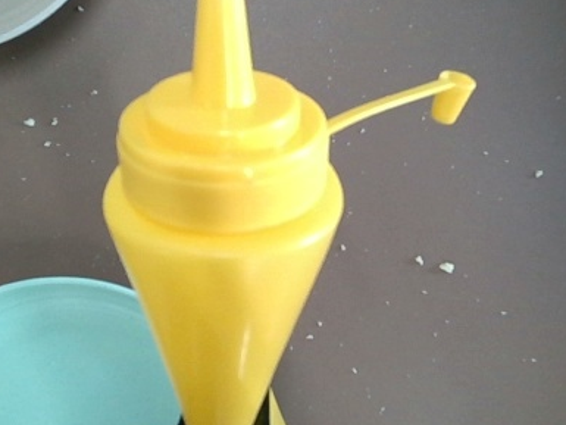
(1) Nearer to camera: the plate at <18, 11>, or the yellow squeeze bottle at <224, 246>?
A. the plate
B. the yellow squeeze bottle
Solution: B.
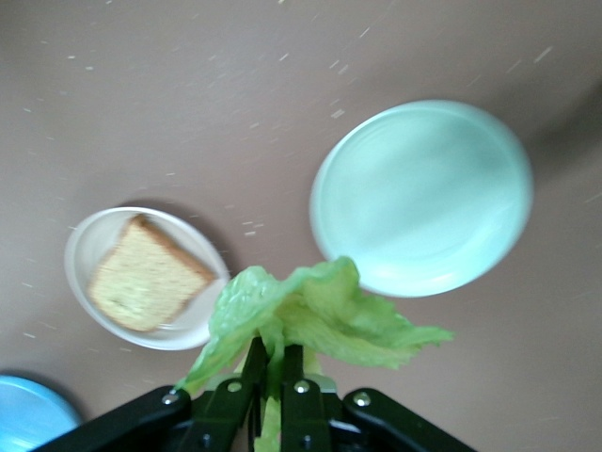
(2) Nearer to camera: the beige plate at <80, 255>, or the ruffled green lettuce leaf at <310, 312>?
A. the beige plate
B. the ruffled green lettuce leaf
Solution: B.
